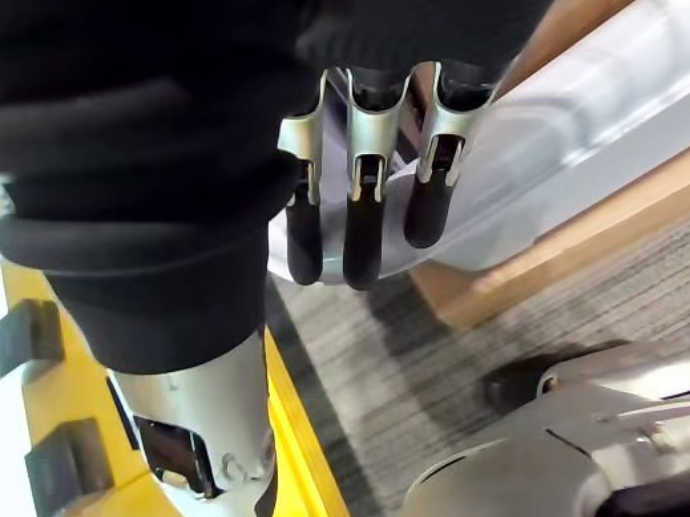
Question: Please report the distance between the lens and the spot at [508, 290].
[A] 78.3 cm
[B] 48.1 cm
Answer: B

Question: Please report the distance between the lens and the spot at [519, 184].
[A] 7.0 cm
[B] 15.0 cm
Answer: B

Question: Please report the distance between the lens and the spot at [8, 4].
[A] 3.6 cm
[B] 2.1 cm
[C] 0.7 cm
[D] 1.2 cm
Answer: A

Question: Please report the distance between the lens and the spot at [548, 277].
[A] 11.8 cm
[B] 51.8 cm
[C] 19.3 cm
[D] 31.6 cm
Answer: B

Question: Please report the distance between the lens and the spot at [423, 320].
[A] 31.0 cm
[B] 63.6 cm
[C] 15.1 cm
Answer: B

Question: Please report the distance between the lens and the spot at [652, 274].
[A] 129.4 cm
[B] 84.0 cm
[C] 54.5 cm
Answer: C

